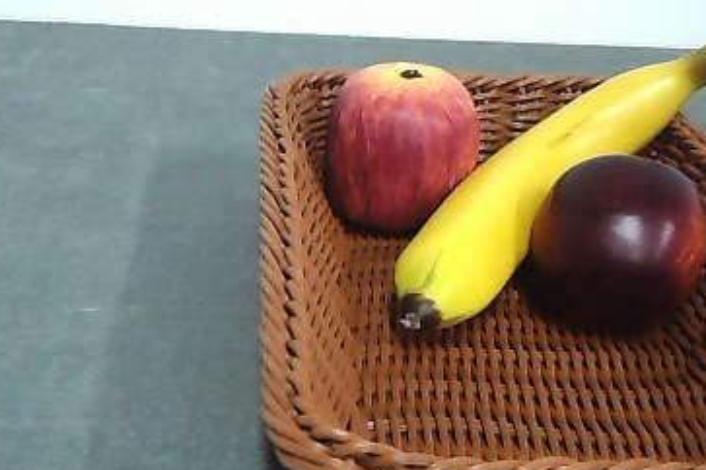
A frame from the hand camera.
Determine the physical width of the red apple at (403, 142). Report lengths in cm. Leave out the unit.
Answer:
6.7
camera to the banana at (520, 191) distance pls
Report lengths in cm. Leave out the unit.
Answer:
35.7
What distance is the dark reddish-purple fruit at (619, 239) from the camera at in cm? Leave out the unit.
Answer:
31.8
